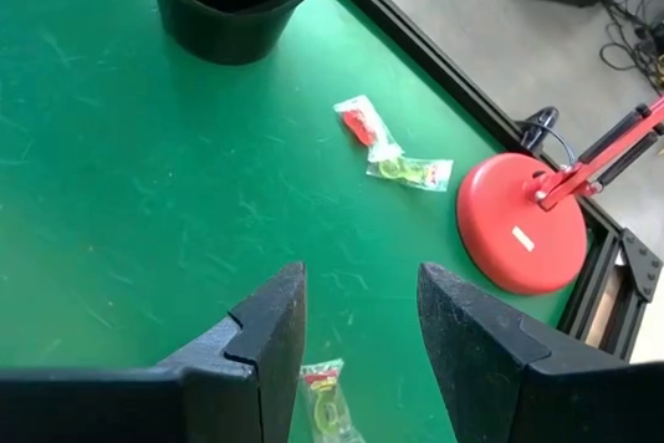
Input: If the gripper moves 8 cm in the direction it points, is it still short of the greenish sweet, or not?
Output: Yes
Input: In the left-right direction, how far is the greenish sweet from the fingers in cm?
Output: left: 1.7
Input: How much do I need to move up or down, in my own frame, to center the gripper on the greenish sweet in cm?
Output: down: 17.6
